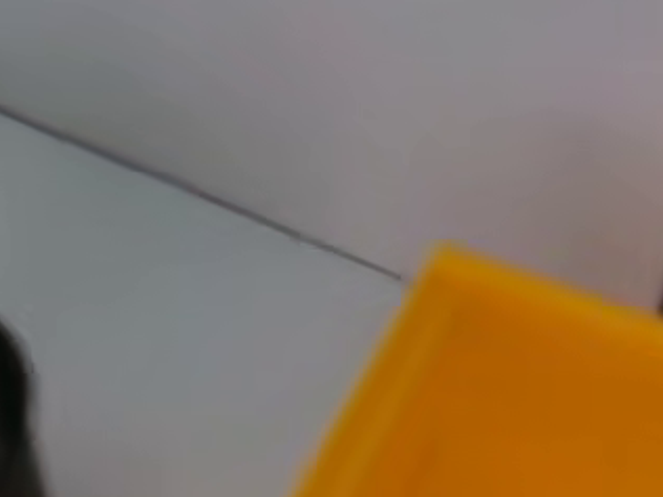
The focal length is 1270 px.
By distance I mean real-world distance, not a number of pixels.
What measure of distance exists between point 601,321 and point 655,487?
5.8cm

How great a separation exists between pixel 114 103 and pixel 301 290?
10.2 cm

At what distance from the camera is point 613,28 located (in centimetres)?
34.7

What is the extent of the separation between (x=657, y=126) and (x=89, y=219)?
22.1 centimetres

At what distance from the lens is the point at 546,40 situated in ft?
1.181

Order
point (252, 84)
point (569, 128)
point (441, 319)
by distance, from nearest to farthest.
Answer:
point (441, 319)
point (569, 128)
point (252, 84)

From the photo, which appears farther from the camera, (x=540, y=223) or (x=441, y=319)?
(x=540, y=223)

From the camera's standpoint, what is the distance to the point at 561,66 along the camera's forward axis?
1.193 ft

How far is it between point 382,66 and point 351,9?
2.1 centimetres

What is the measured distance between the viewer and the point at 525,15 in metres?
0.358

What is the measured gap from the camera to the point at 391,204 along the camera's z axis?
44.0cm

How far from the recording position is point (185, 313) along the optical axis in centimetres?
44.9

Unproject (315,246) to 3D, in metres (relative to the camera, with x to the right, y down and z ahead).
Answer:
(-0.006, -0.001, 0.476)

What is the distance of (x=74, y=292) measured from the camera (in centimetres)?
45.5

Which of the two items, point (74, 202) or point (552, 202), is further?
point (74, 202)

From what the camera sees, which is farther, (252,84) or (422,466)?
(252,84)

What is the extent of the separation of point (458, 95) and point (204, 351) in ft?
0.412

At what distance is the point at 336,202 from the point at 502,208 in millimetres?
67

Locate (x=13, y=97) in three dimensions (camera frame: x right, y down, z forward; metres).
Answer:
(-0.127, -0.061, 0.510)

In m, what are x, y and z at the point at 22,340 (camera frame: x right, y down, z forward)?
(-0.106, 0.032, 0.439)

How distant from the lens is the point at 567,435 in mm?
327

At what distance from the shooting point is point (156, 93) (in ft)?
1.518

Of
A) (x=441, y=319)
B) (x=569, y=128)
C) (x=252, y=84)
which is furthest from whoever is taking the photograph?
(x=252, y=84)
